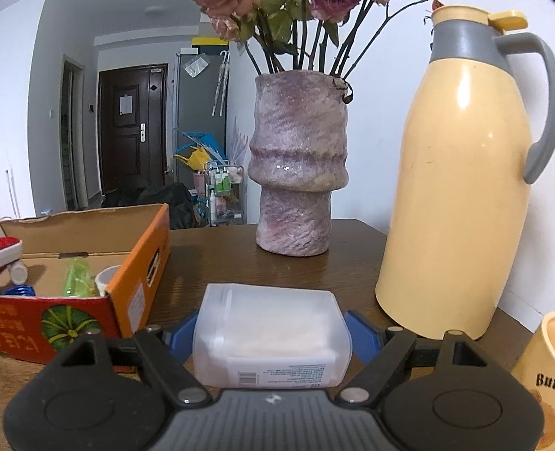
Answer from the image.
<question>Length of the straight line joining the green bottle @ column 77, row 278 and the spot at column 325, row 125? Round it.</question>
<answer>33 centimeters.</answer>
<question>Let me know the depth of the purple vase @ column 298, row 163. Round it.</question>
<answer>33 centimeters.</answer>
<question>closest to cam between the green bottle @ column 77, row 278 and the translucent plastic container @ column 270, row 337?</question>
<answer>The translucent plastic container.</answer>
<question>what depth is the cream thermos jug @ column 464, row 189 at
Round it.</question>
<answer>18 centimeters.</answer>
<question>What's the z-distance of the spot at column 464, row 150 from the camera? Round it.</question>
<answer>17 centimeters.</answer>
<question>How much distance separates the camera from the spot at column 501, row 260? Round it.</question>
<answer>18 centimeters.</answer>
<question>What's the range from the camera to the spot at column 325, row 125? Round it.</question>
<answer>32 centimeters.</answer>
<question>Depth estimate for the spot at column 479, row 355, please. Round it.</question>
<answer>6 centimeters.</answer>
